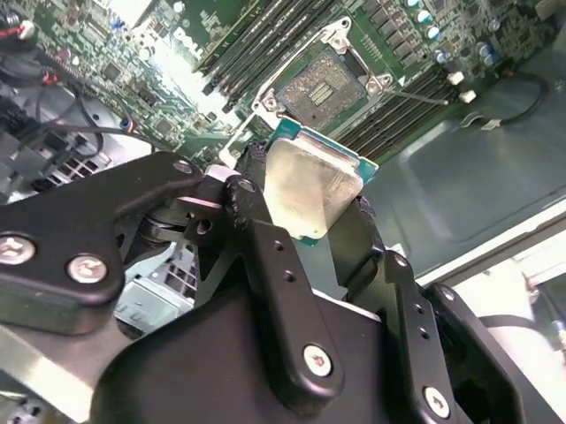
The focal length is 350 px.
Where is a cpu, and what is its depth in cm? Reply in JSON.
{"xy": [309, 189], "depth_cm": 14.6}
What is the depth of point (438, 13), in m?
0.257
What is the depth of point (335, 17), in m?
0.260
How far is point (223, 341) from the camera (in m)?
0.064
